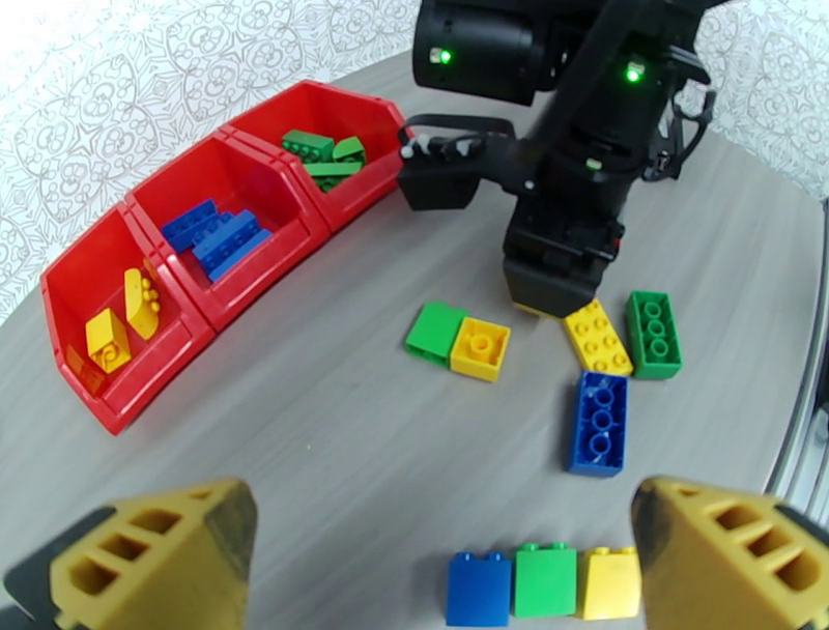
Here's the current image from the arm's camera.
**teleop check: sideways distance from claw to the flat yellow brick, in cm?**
right by 11.5 cm

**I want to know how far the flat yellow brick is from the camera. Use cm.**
29.1 cm

